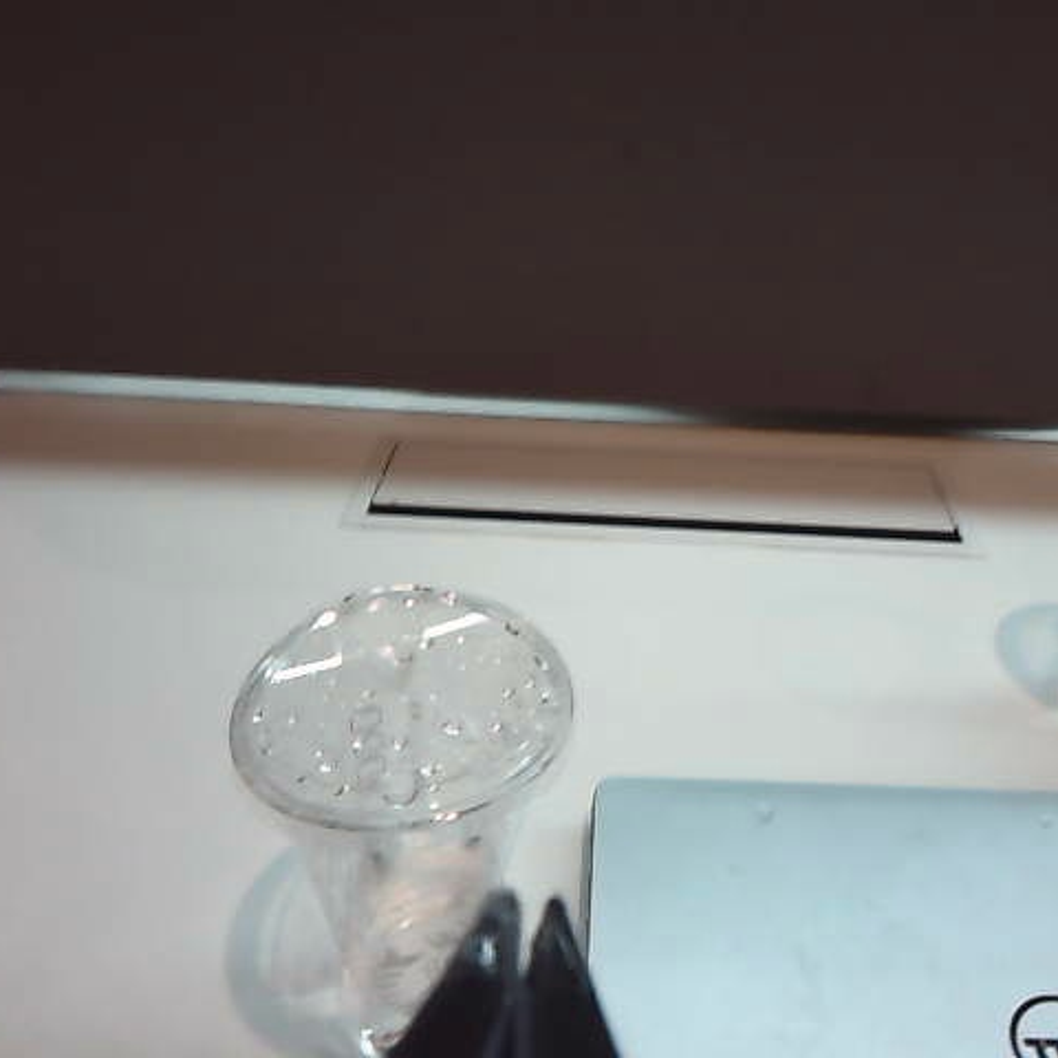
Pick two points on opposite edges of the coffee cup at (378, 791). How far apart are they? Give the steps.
Actual size: about 8.5 cm
Endpoints: (237, 701), (499, 868)
Size in the image = sqrt((499 - 237)^2 + (868 - 701)^2) = 311 px
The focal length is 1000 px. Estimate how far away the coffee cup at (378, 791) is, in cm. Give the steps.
Depth = focal length * actual size / size in the image = 1000 * 8.5 / 311 = 27.3 cm
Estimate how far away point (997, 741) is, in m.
0.486
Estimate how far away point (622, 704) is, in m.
0.496
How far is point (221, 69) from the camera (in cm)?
60.7
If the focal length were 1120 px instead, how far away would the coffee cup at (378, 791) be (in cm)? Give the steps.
Depth = focal length * actual size / size in the image = 1120 * 8.5 / 311 = 30.6 cm
